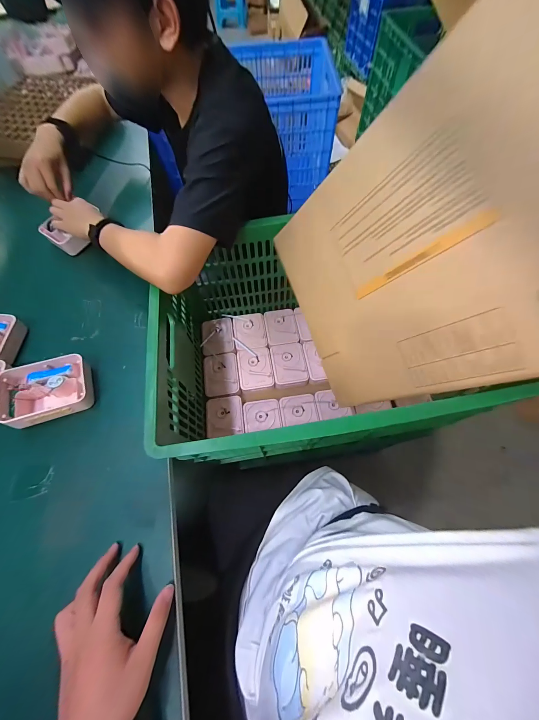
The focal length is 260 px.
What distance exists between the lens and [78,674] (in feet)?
0.922

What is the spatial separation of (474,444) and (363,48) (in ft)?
7.631

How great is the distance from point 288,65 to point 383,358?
1309 millimetres

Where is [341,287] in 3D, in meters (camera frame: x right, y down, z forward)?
(0.139, -0.140, 0.512)

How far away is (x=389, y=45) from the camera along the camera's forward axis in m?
1.086

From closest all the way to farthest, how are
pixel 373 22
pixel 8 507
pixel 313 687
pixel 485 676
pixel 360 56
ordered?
pixel 485 676 < pixel 313 687 < pixel 8 507 < pixel 373 22 < pixel 360 56

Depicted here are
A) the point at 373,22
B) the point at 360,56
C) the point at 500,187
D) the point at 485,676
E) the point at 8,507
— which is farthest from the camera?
the point at 360,56

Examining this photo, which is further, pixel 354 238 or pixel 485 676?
pixel 354 238

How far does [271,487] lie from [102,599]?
0.343 metres

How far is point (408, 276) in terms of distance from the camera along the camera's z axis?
0.454 metres

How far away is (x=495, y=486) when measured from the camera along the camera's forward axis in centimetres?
98.9

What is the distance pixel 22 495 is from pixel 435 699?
1.814 ft

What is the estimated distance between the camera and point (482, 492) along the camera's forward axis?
3.346 feet

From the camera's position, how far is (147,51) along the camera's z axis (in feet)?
1.325

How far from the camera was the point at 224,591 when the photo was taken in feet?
1.527

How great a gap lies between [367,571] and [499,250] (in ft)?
1.433

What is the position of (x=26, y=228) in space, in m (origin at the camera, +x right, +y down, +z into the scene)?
(-0.581, -0.314, 0.632)

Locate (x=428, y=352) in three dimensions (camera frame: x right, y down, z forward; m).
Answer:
(0.246, -0.011, 0.410)

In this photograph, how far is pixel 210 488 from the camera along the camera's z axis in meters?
0.553

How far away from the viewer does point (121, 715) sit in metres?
0.272

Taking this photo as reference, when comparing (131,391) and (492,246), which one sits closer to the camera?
(492,246)

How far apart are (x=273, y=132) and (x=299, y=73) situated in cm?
86.8

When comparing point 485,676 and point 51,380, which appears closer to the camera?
point 485,676
